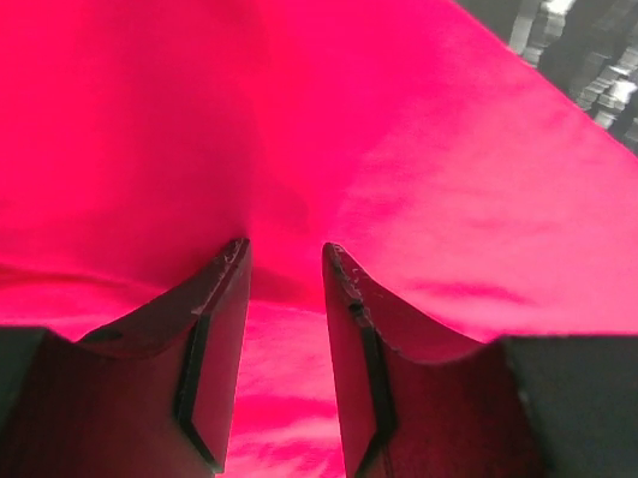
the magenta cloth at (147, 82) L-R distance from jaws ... Left 3.5 cm
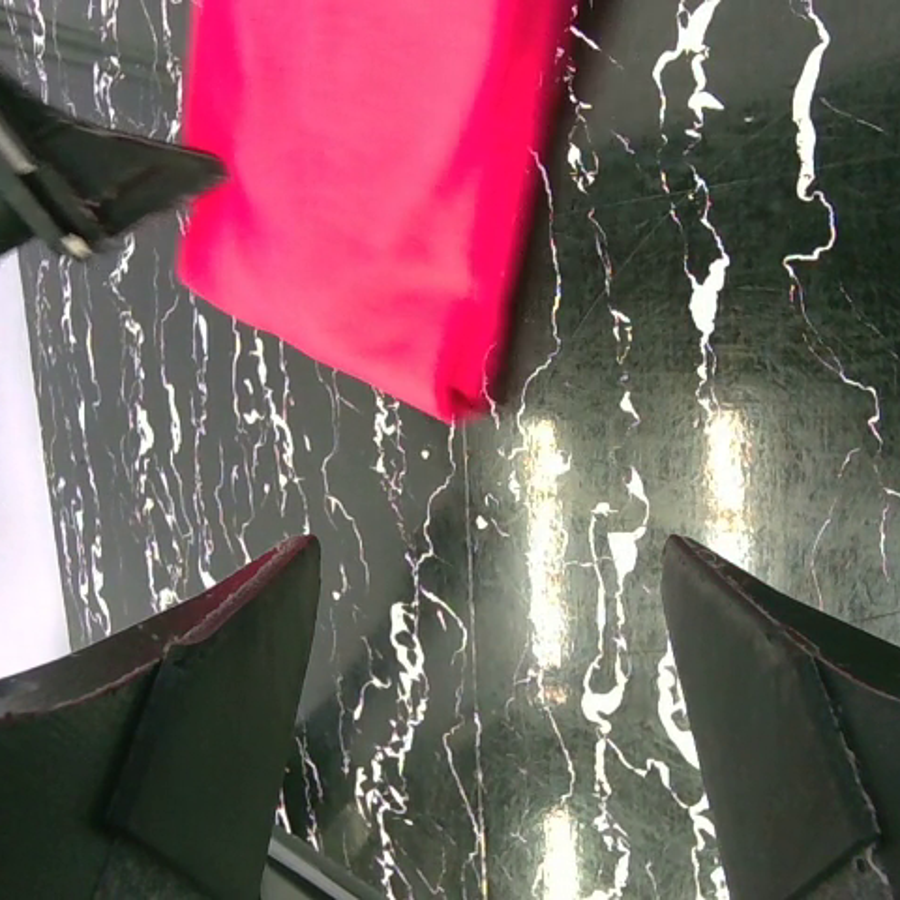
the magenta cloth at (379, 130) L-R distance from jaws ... Left 5.2 cm
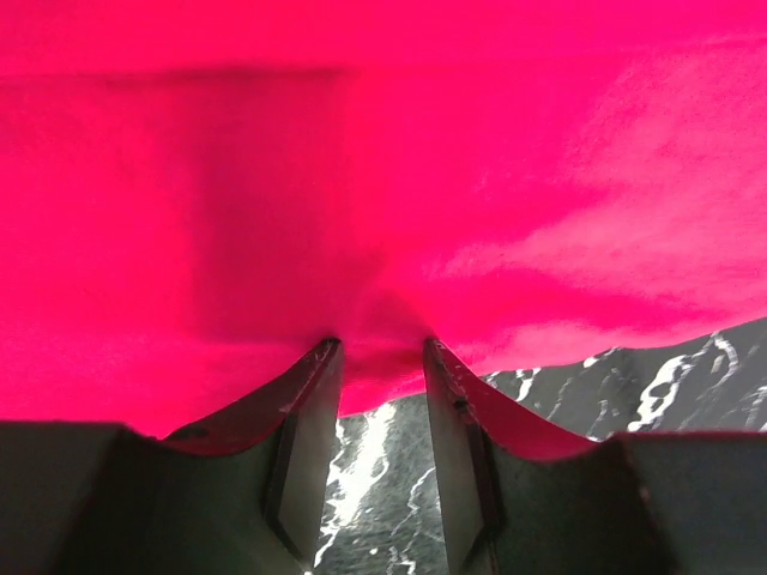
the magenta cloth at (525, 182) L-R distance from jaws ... Right 4.2 cm
